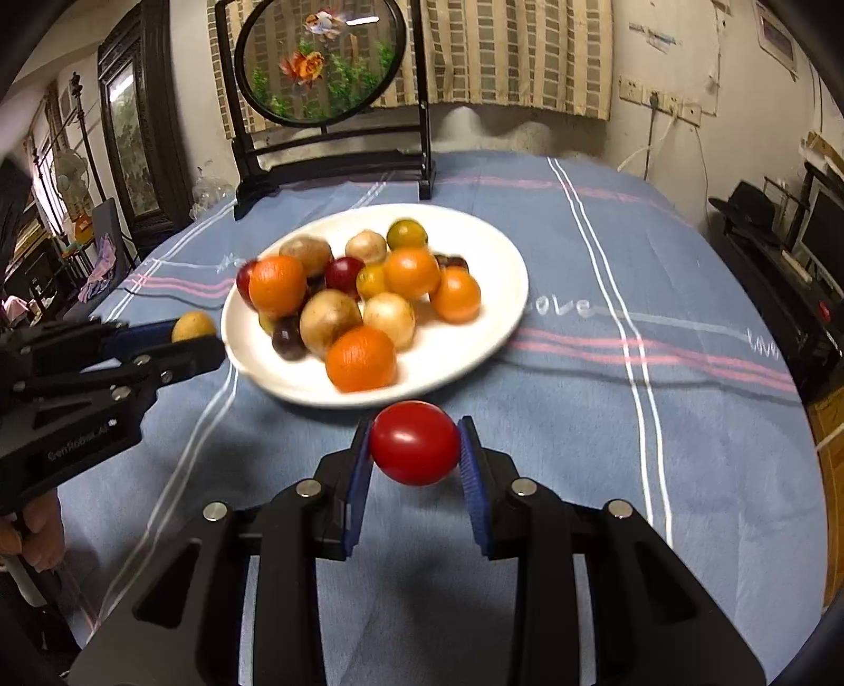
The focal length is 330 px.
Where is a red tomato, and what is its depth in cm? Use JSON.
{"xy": [414, 441], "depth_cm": 10.2}
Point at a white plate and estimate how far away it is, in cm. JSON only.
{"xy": [443, 351], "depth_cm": 22.6}
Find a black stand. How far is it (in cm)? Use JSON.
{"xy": [256, 182], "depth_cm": 51.0}
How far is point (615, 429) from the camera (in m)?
0.171
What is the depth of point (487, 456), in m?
0.095
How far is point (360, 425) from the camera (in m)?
0.114
